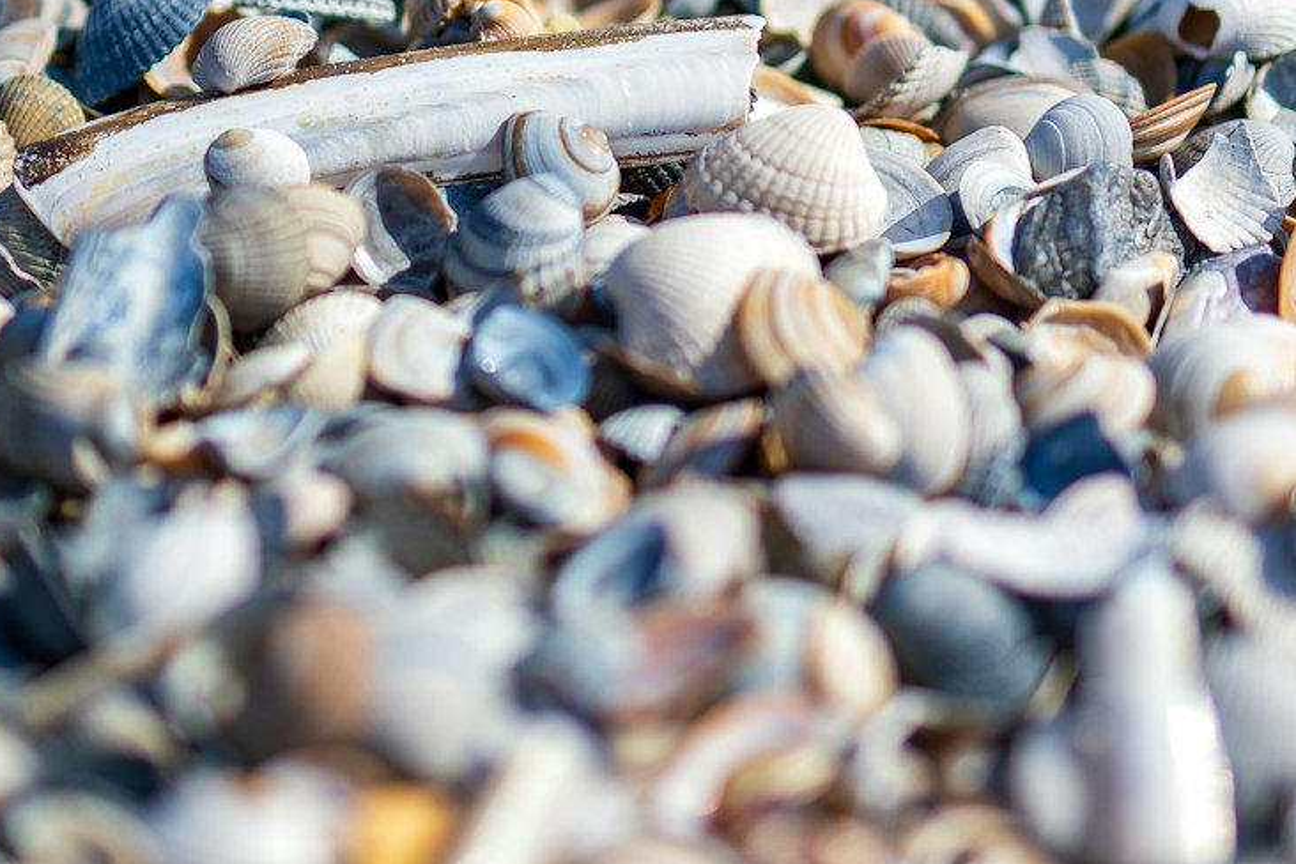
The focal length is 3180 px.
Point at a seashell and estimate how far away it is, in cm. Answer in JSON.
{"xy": [420, 114], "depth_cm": 49.3}
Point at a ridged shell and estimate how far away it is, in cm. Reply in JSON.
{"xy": [696, 291], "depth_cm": 45.0}
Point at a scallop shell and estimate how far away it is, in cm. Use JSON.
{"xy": [792, 174], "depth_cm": 47.8}
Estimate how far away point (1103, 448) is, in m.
0.44
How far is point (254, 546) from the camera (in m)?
0.41
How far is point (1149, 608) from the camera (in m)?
0.40
